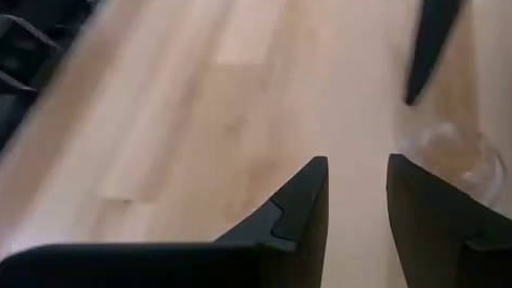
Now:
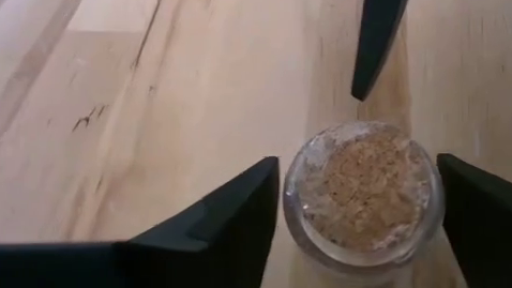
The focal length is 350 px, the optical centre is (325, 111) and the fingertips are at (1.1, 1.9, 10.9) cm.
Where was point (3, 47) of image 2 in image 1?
[173, 78]
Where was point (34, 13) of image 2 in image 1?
[189, 52]
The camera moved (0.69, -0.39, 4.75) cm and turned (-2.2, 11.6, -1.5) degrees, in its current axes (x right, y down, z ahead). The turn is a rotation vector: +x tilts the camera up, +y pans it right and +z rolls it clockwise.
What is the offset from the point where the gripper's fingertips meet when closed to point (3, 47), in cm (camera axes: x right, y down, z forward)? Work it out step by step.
Same point in image 1: (173, 78)
Lens distortion: small
With the camera's turn undone = (173, 78) rotated by (2.2, -11.6, 1.5) degrees = (79, 54)
Parallax in x = 79 - 3 = 76 px
Pixels from centre = 79 - 325 = -246 px
Depth = (focal length × move right - pixels from centre × move ahead) / parallax = (350 × 0.69 - (-246) × 4.75) / 76 = (241.5 - (-1168.5)) / 76 = 1410 / 76 = 18.6 cm
Right of the camera ≈ -17.4 cm
Down from the camera ≈ -3.5 cm
Offset = (right, down, depth) - fingertips = (-17.4, -3.5, 18.6) - (1.1, 1.9, 10.9) = (-18.5, -5.4, 7.7) cm
If I closed now, would that point be between the fingertips? no
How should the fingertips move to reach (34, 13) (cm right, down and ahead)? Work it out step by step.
Same point in image 1: (189, 52)
Lens distortion: small
With the camera's turn undone = (189, 52) rotated by (2.2, -11.6, 1.5) degrees = (100, 26)
Parallax in x = 100 - 34 = 66 px
Pixels from centre = 100 - 325 = -225 px
Depth = (focal length × move right - pixels from centre × move ahead) / parallax = (350 × 0.69 - (-225) × 4.75) / 66 = (241.5 - (-1068.75)) / 66 = 1310.25 / 66 = 19.9 cm
Right of the camera ≈ -16.8 cm
Down from the camera ≈ -5.7 cm
Offset = (right, down, depth) - fingertips = (-16.8, -5.7, 19.9) - (1.1, 1.9, 10.9) = (-17.9, -7.6, 9.0) cm
If I closed now, would that point be between the fingertips? no
